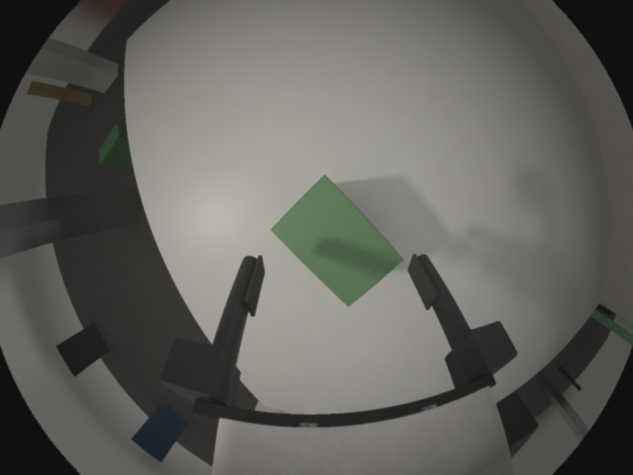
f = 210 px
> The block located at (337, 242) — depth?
About 0.145m from the camera.
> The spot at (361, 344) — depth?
About 0.255m from the camera.
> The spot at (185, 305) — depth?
About 1.069m from the camera.
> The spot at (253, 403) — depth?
About 1.186m from the camera.
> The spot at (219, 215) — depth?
About 0.244m from the camera.
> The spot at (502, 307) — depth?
About 0.221m from the camera.
